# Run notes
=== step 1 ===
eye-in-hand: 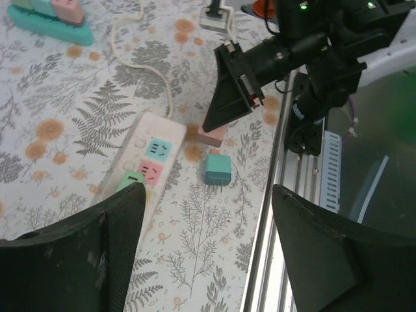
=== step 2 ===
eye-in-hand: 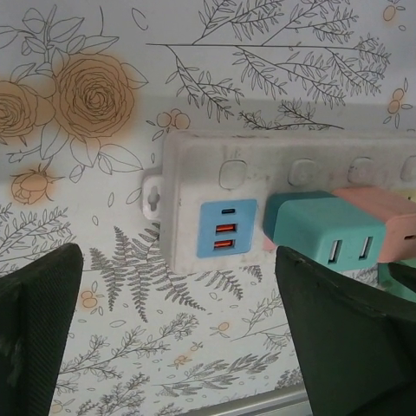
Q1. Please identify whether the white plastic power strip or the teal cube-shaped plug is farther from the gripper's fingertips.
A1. The teal cube-shaped plug

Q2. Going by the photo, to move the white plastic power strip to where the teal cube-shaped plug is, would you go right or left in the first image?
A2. Right

